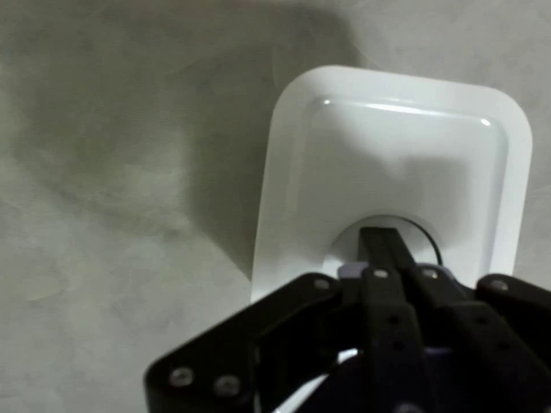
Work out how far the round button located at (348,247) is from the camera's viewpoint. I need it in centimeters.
17.0 centimeters

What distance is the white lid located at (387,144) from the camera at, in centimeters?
16.0 centimeters

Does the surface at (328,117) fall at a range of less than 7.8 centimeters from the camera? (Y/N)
N

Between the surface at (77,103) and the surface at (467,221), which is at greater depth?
the surface at (77,103)

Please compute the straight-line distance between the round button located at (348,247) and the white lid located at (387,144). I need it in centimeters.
4.4 centimeters

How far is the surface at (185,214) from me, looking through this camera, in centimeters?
33.3 centimeters

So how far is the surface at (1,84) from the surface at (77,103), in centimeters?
5.3 centimeters

